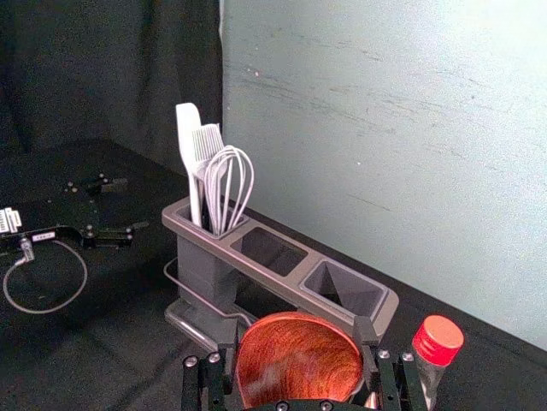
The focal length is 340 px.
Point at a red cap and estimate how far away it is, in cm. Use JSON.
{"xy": [438, 342], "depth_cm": 23.9}
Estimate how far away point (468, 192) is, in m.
0.706
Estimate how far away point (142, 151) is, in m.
0.934
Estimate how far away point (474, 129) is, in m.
0.655
